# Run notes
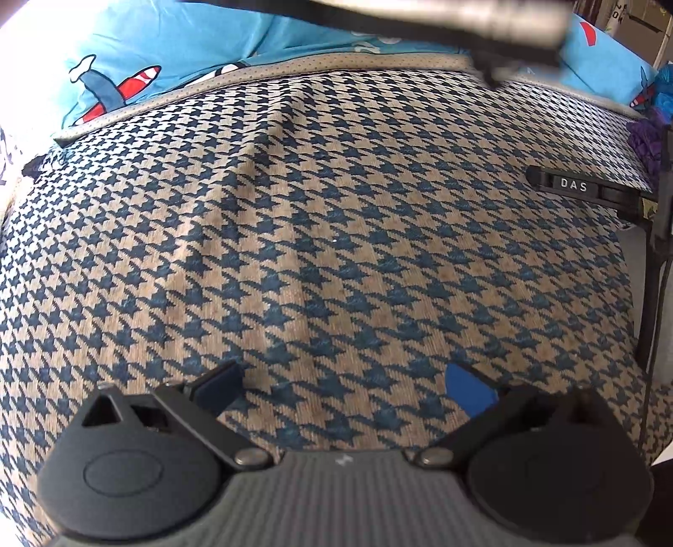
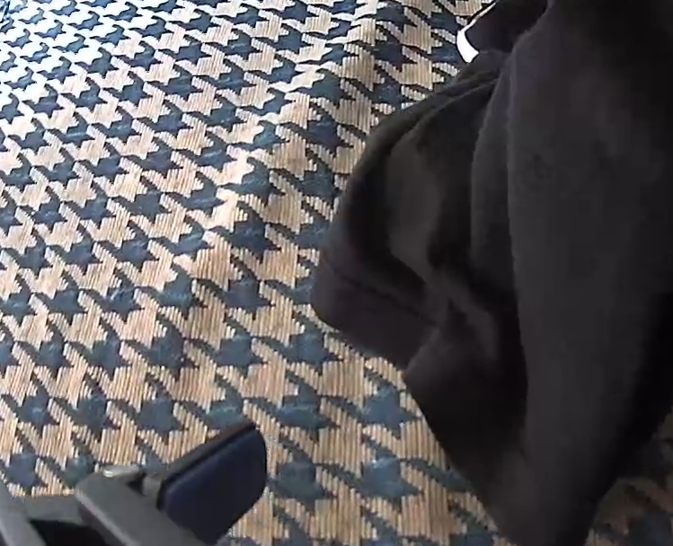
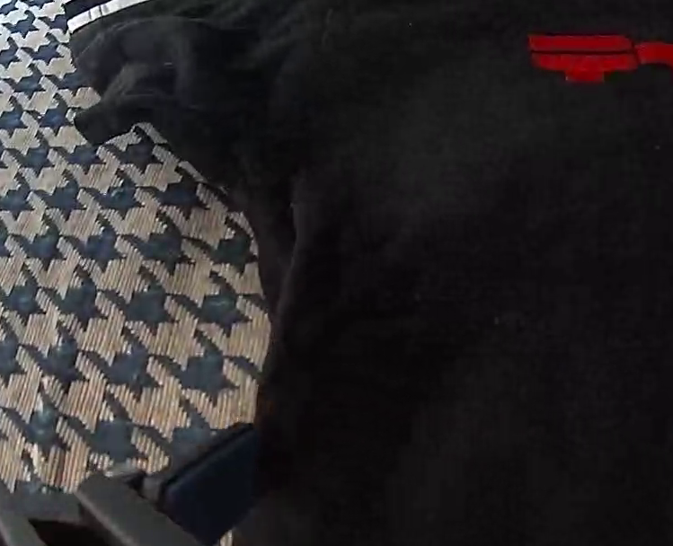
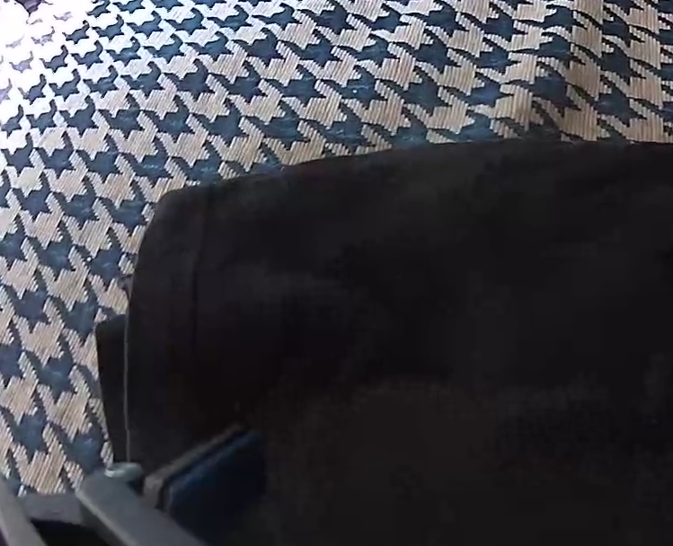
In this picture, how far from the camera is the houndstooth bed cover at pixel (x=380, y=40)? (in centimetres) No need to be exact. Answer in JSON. {"result_cm": 26}
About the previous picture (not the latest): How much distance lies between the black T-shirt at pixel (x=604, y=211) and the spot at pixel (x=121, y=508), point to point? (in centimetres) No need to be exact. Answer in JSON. {"result_cm": 16}
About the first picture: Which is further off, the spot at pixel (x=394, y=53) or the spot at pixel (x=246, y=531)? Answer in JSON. {"result": "spot at pixel (x=394, y=53)"}
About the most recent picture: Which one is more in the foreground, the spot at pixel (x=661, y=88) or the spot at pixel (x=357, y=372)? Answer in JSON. {"result": "spot at pixel (x=357, y=372)"}
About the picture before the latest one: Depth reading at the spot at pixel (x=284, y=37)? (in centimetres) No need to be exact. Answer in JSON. {"result_cm": 25}
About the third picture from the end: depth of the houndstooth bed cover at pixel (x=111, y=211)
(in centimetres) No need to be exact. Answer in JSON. {"result_cm": 27}
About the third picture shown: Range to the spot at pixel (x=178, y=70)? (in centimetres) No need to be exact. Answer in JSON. {"result_cm": 22}
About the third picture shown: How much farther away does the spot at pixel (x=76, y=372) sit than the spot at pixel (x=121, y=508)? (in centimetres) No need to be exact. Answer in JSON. {"result_cm": 10}
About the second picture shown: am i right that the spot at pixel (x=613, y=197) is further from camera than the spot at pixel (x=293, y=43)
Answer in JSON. {"result": false}
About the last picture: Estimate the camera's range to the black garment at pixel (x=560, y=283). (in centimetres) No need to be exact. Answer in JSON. {"result_cm": 17}
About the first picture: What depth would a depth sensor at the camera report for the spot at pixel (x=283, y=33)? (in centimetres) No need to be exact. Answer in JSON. {"result_cm": 33}
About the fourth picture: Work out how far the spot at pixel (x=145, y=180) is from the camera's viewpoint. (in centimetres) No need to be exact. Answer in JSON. {"result_cm": 25}
